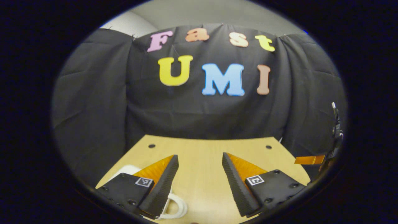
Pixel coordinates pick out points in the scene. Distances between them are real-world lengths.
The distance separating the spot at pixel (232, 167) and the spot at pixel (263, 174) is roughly 4 cm.
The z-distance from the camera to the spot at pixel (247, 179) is 6 cm.
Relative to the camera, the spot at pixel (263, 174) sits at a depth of 6 cm.
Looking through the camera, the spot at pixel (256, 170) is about 8 cm away.
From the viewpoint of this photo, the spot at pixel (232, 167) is 9 cm away.
